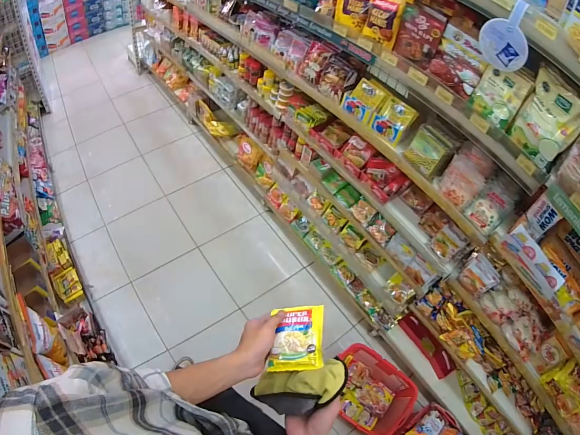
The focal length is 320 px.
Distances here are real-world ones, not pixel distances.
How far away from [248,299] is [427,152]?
978 mm

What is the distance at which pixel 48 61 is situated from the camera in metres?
1.89

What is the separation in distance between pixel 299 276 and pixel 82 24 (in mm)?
2852

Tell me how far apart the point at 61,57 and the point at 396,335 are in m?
3.09

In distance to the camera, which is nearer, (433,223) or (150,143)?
(433,223)

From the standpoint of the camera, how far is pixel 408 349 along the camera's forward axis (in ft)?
4.01

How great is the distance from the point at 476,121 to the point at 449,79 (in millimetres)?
115

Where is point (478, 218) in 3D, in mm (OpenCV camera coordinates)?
(500, 10, 752)

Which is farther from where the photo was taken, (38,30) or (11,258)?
(38,30)

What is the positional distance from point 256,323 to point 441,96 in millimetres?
640

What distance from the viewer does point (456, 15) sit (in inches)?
26.60

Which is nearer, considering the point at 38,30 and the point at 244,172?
the point at 244,172

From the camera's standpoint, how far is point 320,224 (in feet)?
4.37

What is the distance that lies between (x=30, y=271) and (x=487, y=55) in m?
1.50

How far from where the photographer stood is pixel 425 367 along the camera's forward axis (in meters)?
1.19

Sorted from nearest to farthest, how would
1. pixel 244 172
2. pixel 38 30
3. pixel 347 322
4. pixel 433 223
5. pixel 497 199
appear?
1. pixel 497 199
2. pixel 433 223
3. pixel 347 322
4. pixel 244 172
5. pixel 38 30

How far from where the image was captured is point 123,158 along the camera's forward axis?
5.379ft

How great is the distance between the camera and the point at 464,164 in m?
0.72

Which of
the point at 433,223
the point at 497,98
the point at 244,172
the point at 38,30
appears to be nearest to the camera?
the point at 497,98

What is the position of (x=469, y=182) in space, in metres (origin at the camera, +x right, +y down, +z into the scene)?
(0.460, -0.082, 0.732)

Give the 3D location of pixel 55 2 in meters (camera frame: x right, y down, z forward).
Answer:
(-2.003, -1.859, 1.778)

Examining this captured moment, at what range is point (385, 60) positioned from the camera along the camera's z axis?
2.435 ft

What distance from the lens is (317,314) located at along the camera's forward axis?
0.51 m
